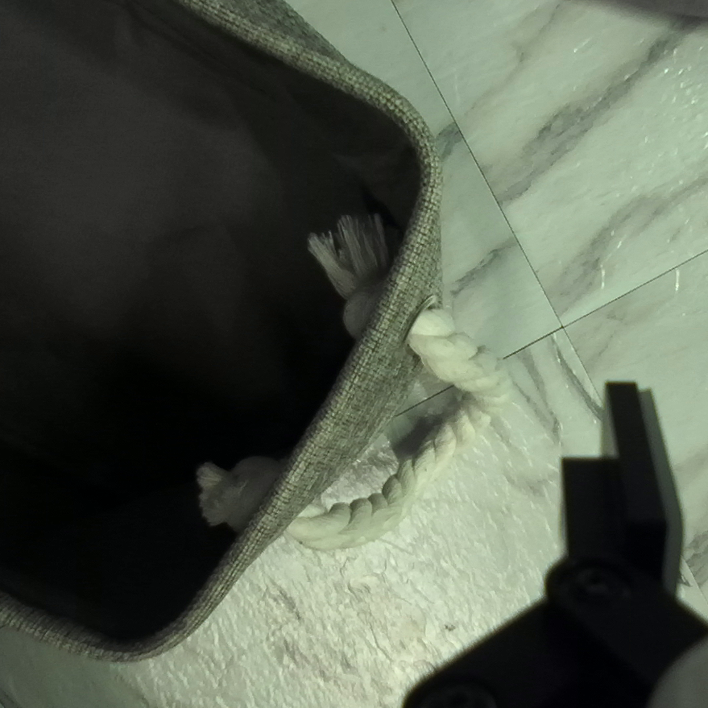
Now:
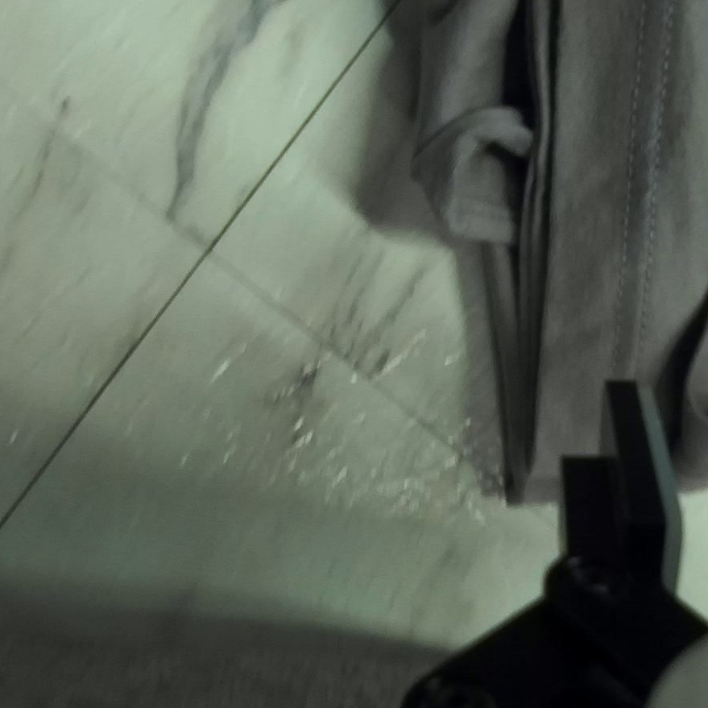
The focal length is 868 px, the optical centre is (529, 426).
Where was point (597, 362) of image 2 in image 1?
out of view
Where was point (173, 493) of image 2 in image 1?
out of view
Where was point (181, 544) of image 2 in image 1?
out of view
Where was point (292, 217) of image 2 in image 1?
out of view
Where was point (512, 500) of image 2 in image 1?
out of view
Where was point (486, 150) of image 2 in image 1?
out of view
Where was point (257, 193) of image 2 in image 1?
out of view
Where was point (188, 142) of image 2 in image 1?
out of view
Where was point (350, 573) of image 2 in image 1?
out of view
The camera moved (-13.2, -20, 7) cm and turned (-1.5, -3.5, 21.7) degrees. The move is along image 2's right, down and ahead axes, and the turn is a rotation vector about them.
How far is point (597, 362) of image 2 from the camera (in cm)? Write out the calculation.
Same point in image 1: out of view, so can't triangulate
Depth ≈ 22.4 cm
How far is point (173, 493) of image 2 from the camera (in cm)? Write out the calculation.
Same point in image 1: out of view, so can't triangulate
Depth ≈ 25.1 cm
